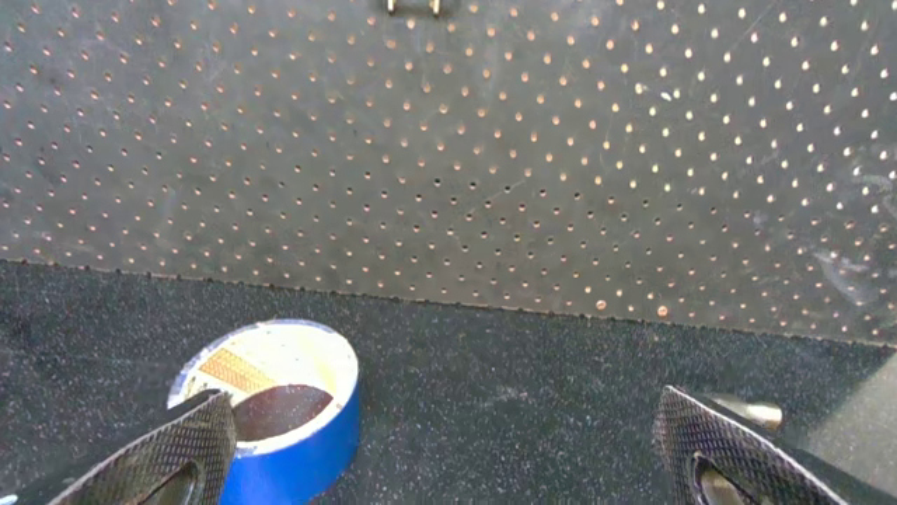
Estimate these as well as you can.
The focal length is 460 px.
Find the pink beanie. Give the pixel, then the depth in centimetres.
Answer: not in view
